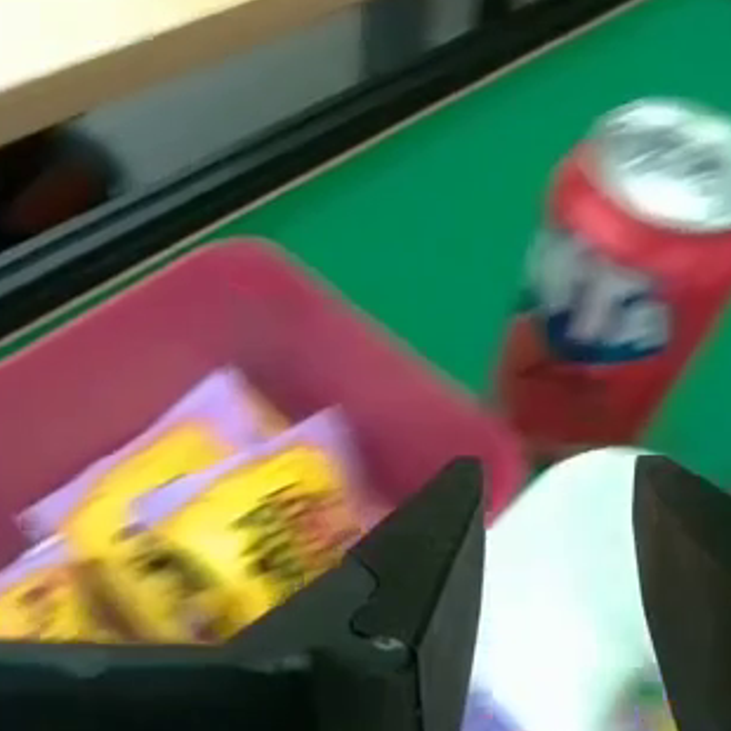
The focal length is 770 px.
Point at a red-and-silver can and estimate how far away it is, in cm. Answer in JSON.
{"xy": [652, 244], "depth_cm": 20.1}
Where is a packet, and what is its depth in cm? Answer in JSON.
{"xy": [222, 420], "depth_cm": 25.7}
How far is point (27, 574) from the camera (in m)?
0.210
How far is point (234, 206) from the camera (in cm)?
34.8
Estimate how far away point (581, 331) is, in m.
0.229
